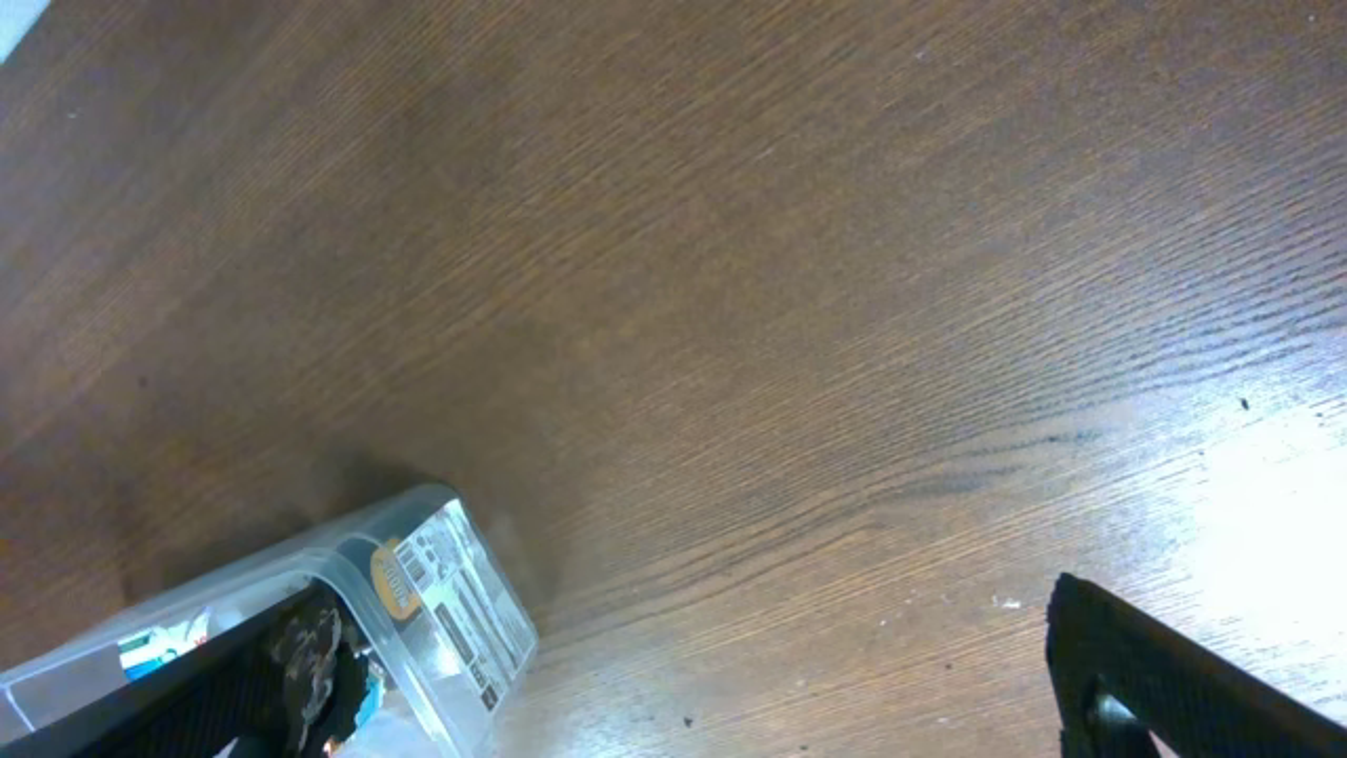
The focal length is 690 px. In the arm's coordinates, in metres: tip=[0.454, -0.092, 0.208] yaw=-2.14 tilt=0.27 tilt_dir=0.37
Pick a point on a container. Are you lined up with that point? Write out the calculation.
Container: pixel (400, 554)
Going straight down, the gripper lands at: (780, 330)
Offset right in the image: about -0.152 m
Offset up in the image: about -0.093 m
Image right, in the arm's axes = (cos(yaw), sin(yaw)) = (cos(-2.14), sin(-2.14)) = (-0.539, -0.842)
Image up, in the arm's axes = (-sin(yaw), cos(yaw)) = (0.842, -0.539)
Move = offset right * image right + offset up * image up = -0.152 * (-0.539, -0.842) + (-0.093) * (0.842, -0.539) = (0.004, 0.178) m
New position = tip + move = (0.454, -0.092) + (0.004, 0.178) = (0.458, 0.086) m
Distance to move = sqrt(0.004^2 + 0.178^2) = 0.178 m
Lined up (within 0.02 m)? 0.178 >= 0.02, so no
